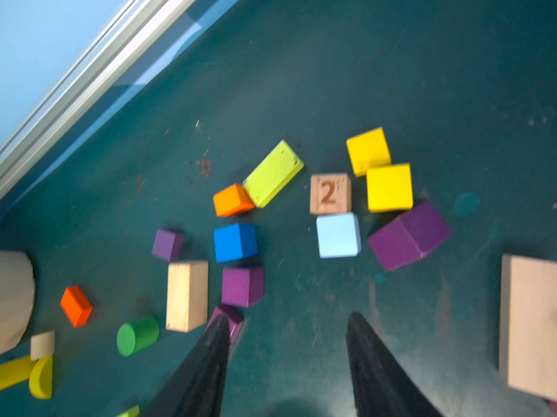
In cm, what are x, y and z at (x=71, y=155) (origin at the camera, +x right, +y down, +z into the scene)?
(-35.5, -8.6, 40.4)

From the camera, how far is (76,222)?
0.376 meters

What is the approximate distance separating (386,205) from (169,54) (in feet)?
1.118

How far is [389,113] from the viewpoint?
0.676ft

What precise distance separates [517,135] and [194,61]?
35.2 cm

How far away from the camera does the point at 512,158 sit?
0.554 feet

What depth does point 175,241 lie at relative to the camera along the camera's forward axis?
275mm

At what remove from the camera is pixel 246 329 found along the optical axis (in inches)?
9.46

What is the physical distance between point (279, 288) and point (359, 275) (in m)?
0.077

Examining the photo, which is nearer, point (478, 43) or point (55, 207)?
point (478, 43)

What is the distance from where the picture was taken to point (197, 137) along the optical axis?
0.967 ft

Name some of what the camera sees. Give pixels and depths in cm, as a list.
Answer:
- wooden cube (329, 193): 19.0 cm
- purple oblong brick (409, 235): 16.5 cm
- pale blue cube (337, 235): 18.4 cm

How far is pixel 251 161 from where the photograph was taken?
0.259 meters

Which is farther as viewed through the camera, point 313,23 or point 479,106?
point 313,23

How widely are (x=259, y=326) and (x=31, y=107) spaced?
416 mm

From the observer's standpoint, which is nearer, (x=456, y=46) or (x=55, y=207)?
(x=456, y=46)

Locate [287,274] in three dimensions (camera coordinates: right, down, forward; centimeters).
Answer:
(0.9, 5.8, 23.0)

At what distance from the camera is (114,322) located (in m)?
0.318
